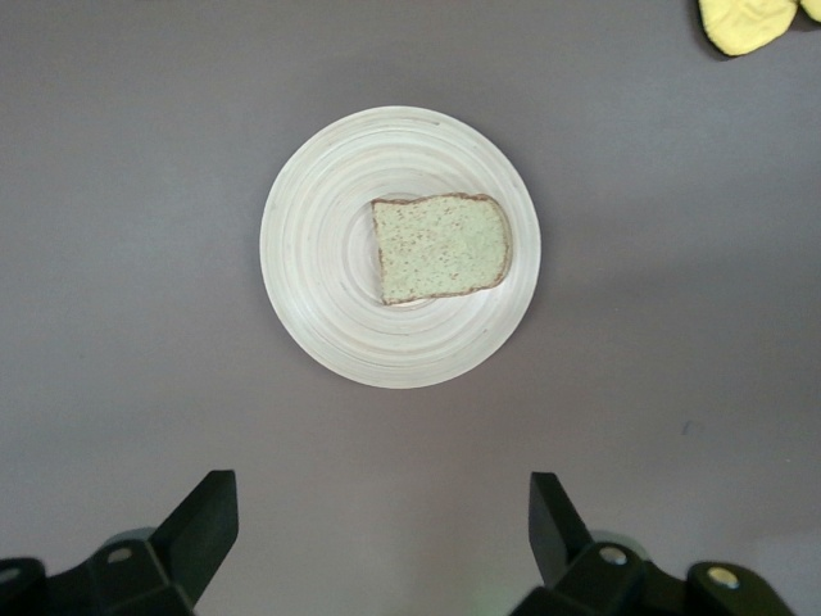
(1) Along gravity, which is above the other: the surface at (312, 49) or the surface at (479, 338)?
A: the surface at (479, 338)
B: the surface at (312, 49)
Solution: A
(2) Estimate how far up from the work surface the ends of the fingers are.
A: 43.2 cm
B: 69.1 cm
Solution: A
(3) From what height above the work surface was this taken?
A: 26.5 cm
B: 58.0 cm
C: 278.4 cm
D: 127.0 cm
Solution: B
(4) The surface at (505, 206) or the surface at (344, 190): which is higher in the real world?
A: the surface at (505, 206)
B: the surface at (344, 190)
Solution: A
